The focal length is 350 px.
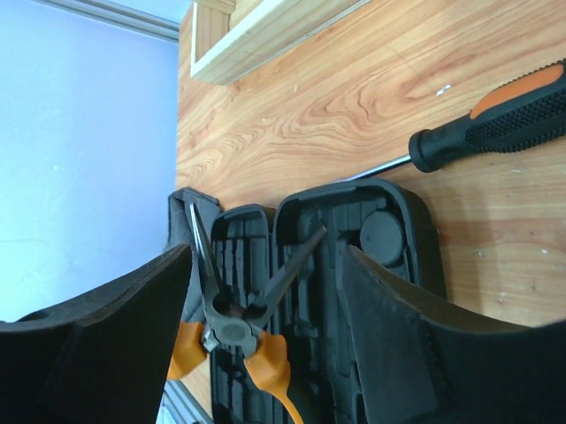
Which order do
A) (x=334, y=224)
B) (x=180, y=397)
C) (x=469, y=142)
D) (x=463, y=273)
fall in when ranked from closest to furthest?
1. (x=469, y=142)
2. (x=463, y=273)
3. (x=334, y=224)
4. (x=180, y=397)

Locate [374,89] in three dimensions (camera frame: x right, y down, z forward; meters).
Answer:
(0.069, -0.088, 0.251)

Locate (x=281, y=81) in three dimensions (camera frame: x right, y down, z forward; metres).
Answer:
(0.001, -0.134, 0.361)

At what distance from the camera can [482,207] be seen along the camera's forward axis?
0.18m

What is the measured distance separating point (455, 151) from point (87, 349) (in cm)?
17.8

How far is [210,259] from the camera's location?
0.14m

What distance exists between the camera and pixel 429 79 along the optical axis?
0.696 ft

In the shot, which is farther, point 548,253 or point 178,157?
point 178,157

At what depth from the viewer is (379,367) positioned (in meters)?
0.09

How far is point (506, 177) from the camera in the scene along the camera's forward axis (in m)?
0.17

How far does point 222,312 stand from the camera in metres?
0.14

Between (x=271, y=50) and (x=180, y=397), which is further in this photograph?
(x=180, y=397)

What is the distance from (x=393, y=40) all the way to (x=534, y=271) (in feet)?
0.56

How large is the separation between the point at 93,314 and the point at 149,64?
767mm

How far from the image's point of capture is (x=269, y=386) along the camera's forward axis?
14.9 cm

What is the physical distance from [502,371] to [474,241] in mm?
157

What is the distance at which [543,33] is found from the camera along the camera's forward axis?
6.36 inches
